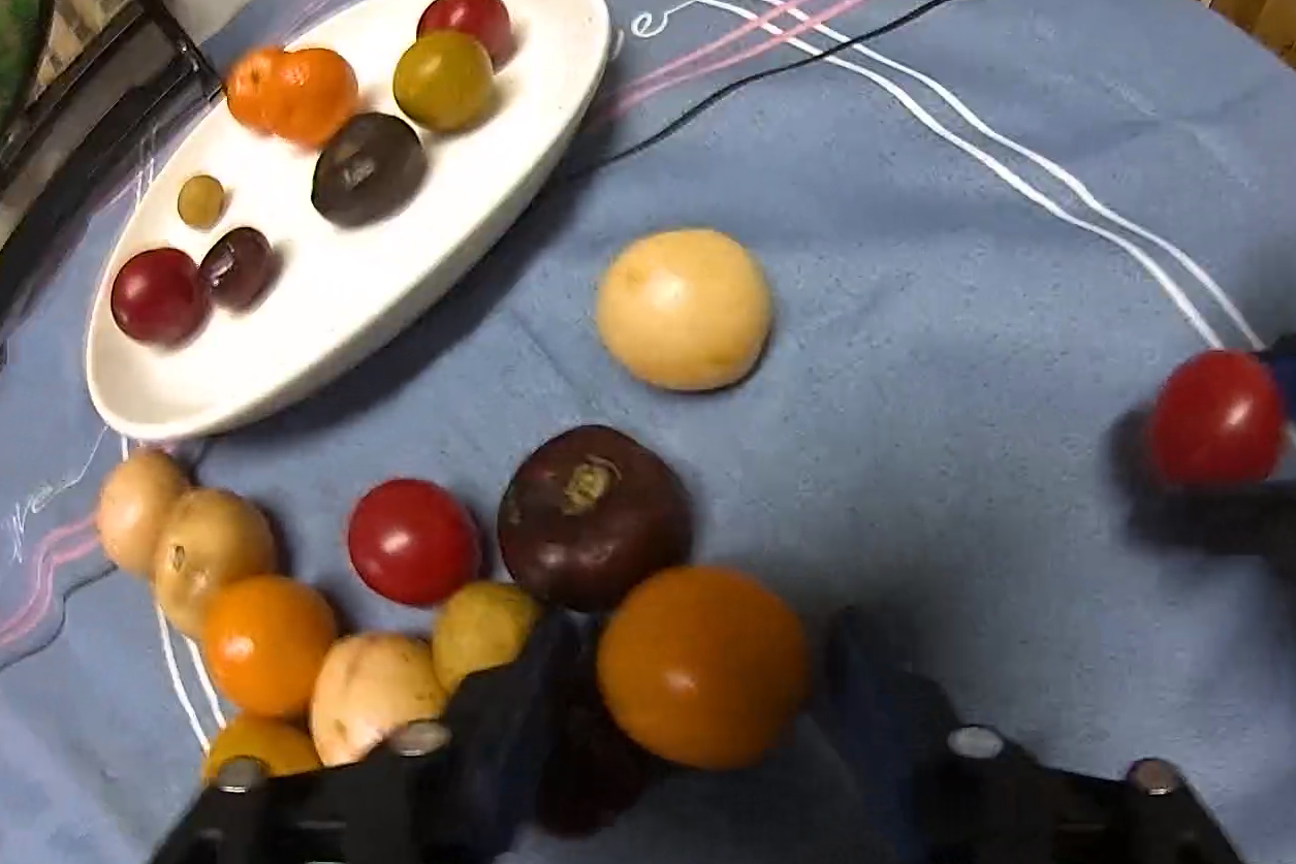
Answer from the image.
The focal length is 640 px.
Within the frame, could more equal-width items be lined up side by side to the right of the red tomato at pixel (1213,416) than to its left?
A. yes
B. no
B.
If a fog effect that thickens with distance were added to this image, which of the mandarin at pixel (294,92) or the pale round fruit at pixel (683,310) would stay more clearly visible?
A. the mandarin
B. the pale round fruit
B.
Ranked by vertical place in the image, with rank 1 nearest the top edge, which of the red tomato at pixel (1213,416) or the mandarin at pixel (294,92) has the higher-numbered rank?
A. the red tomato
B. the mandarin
A.
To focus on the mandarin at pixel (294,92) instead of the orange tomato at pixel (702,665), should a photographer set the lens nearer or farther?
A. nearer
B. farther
B.
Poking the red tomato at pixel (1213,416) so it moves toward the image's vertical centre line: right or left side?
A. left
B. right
B.
